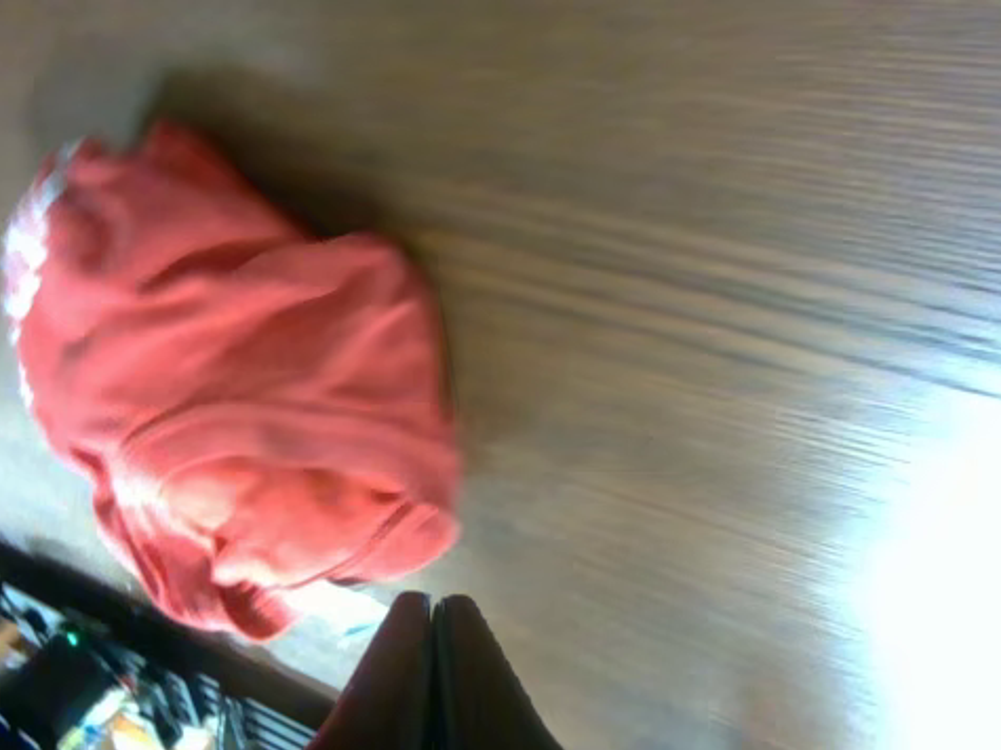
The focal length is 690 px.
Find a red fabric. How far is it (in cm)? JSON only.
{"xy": [234, 388], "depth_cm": 23.8}
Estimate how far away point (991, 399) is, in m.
0.181
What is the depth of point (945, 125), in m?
0.157
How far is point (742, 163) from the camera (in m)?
0.179
